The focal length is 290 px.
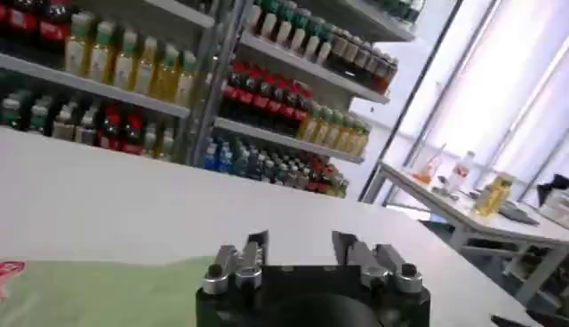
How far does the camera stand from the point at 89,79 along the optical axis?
1029 millimetres

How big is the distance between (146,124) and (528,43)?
128.95 inches

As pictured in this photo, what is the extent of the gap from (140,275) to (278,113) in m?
1.163

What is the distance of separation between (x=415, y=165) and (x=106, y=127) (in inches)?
100.49

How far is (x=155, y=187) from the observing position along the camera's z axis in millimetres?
455

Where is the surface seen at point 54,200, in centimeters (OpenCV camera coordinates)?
(-27.4, 3.9, 34.5)

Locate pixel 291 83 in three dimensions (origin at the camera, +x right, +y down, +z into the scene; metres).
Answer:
(0.028, -0.398, 1.398)

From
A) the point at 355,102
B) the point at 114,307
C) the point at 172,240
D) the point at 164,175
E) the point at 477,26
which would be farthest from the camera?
the point at 477,26

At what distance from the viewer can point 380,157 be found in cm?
160.9

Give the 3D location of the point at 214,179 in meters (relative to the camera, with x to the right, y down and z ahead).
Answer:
(-0.133, 0.024, 0.555)

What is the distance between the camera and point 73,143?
1.549 ft

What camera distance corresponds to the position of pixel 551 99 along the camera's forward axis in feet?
10.111

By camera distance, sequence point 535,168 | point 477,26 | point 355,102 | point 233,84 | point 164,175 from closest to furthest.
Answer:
point 164,175 < point 233,84 < point 355,102 < point 477,26 < point 535,168

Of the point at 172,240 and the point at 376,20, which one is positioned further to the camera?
the point at 376,20

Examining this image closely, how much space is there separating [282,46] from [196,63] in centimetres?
38.1

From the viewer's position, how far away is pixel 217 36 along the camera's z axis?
1092 mm

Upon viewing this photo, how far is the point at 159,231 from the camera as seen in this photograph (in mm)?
370

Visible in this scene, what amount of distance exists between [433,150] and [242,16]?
235.4cm

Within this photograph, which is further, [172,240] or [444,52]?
[444,52]

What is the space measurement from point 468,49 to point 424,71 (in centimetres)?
137.9

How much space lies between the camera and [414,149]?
2.705 m

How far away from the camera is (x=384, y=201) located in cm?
287.2
